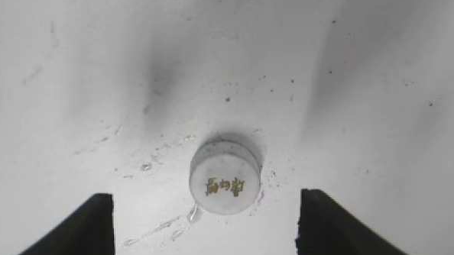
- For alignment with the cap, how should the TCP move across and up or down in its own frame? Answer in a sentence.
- Correction is 0.7 centimeters right and 0.0 centimeters up.
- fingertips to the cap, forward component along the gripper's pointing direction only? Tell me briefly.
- Still 2.7 centimeters.
